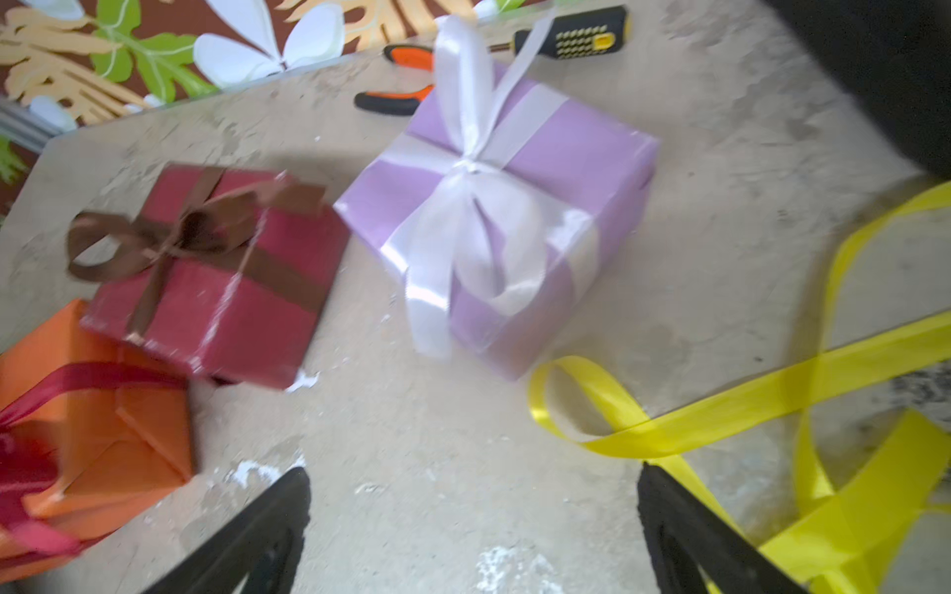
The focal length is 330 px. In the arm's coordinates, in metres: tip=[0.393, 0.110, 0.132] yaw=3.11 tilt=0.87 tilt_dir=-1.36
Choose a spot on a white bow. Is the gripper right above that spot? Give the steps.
White bow: pixel (474, 170)
Where the gripper would land: (528, 460)
Error right in the image: about -0.009 m
Error up in the image: about 0.132 m
Image right, in the arm's axes = (cos(yaw), sin(yaw)) = (cos(3.11), sin(3.11)) = (-1.000, 0.032)
Image up, in the arm's axes = (-sin(yaw), cos(yaw)) = (-0.032, -1.000)
Move = error right * image right + error up * image up = -0.009 * (-1.000, 0.032) + 0.132 * (-0.032, -1.000) = (0.005, -0.132) m
Target = tip + move = (0.393, 0.110) + (0.005, -0.132) = (0.398, -0.022) m
Length of the move = sqrt(0.005^2 + (-0.132)^2) = 0.132 m
Lined up (within 0.02 m)? 0.132 >= 0.02, so no
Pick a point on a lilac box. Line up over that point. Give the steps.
Lilac box: pixel (581, 155)
Where the gripper would land: (528, 460)
Error right in the image: about 0.044 m
Error up in the image: about 0.133 m
Image right, in the arm's axes = (cos(yaw), sin(yaw)) = (cos(3.11), sin(3.11)) = (-1.000, 0.032)
Image up, in the arm's axes = (-sin(yaw), cos(yaw)) = (-0.032, -1.000)
Move = error right * image right + error up * image up = 0.044 * (-1.000, 0.032) + 0.133 * (-0.032, -1.000) = (-0.048, -0.132) m
Target = tip + move = (0.393, 0.110) + (-0.048, -0.132) = (0.345, -0.022) m
Length of the move = sqrt((-0.048)^2 + (-0.132)^2) = 0.140 m
Lined up to begin with (within 0.02 m)? 0.140 >= 0.02, so no
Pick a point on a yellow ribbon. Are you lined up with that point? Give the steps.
Yellow ribbon: pixel (720, 406)
Where the gripper would land: (528, 460)
Error right in the image: about 0.107 m
Error up in the image: about 0.027 m
Image right, in the arm's axes = (cos(yaw), sin(yaw)) = (cos(3.11), sin(3.11)) = (-1.000, 0.032)
Image up, in the arm's axes = (-sin(yaw), cos(yaw)) = (-0.032, -1.000)
Move = error right * image right + error up * image up = 0.107 * (-1.000, 0.032) + 0.027 * (-0.032, -1.000) = (-0.108, -0.024) m
Target = tip + move = (0.393, 0.110) + (-0.108, -0.024) = (0.285, 0.086) m
Length of the move = sqrt((-0.108)^2 + (-0.024)^2) = 0.111 m
Lined up (within 0.02 m)? 0.111 >= 0.02, so no
